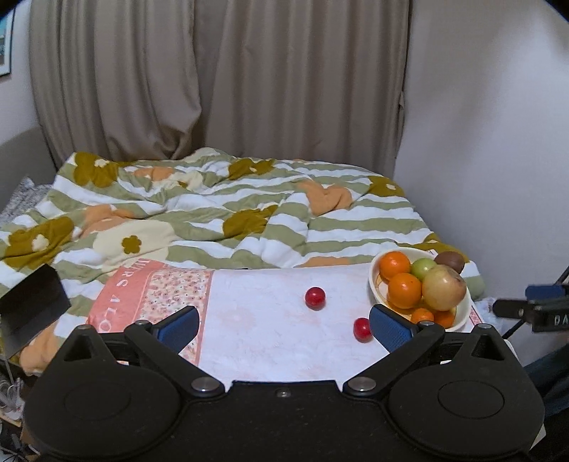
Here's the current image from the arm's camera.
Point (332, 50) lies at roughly 43 inches from the camera.
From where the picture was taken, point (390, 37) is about 40 inches away.
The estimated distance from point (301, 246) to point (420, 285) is 18 inches.
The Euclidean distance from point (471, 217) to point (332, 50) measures 41 inches.
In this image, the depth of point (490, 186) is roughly 29 inches.
